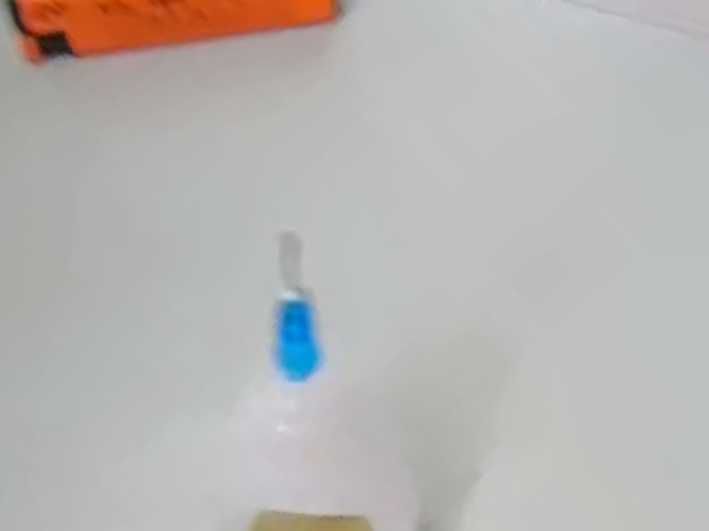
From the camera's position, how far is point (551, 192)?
25.3cm

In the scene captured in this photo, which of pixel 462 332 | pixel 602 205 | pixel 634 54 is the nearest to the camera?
pixel 462 332

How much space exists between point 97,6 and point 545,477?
155mm

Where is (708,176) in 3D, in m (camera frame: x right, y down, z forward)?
(0.085, -0.021, 0.251)

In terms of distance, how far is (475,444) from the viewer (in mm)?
208

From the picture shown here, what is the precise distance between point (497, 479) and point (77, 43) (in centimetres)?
15.0

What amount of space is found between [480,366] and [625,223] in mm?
56

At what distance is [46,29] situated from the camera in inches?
10.34

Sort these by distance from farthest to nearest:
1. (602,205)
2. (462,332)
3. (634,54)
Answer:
(634,54), (602,205), (462,332)

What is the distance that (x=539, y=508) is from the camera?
0.202 m

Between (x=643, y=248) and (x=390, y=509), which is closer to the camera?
(x=390, y=509)

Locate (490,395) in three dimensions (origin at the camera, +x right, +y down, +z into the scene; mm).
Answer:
(28, 27, 215)

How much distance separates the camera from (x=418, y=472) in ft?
0.671

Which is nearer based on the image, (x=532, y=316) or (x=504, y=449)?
(x=504, y=449)

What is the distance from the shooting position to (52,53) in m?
0.269

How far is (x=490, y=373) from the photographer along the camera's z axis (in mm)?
218

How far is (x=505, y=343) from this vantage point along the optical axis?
0.222 metres

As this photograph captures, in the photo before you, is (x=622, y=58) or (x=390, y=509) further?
(x=622, y=58)

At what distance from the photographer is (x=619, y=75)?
0.888 ft

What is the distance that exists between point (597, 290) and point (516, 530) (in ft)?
0.199

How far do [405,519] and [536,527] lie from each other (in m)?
0.025

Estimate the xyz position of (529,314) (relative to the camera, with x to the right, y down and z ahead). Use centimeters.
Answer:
(3.8, 1.1, 22.9)

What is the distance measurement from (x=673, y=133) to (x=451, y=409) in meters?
0.098
